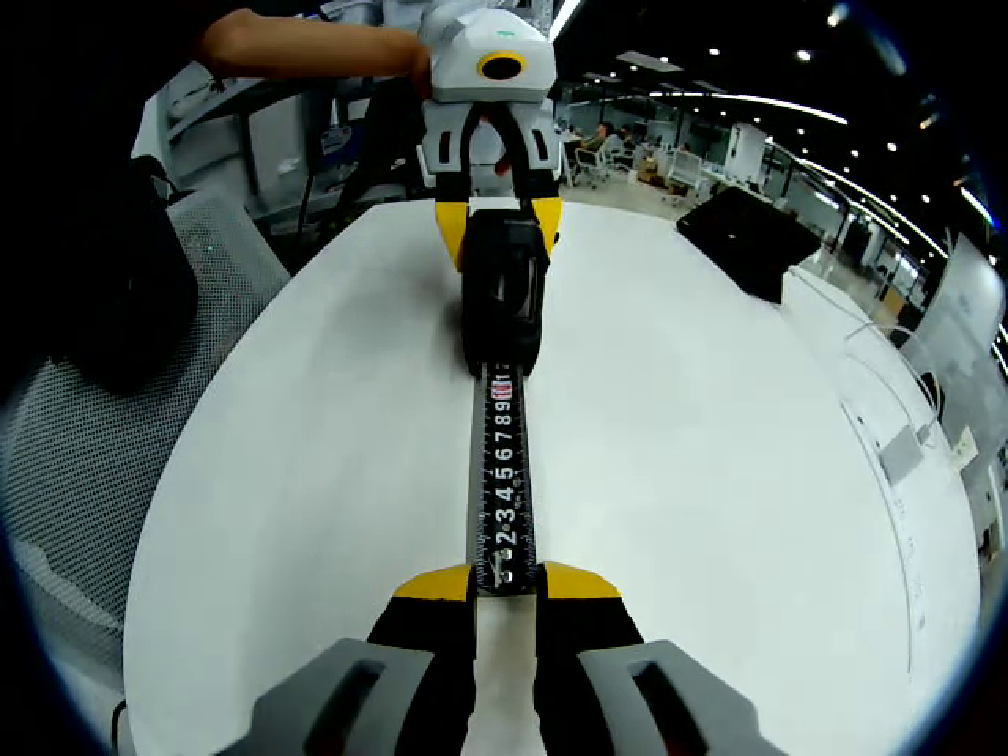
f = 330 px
Question: What width must the gripper clear to close on the tape measure in mm?
Answer: Approximately 23 millimetres.

Question: What's the depth to the tape measure in mm?
Answer: Approximately 129 millimetres.

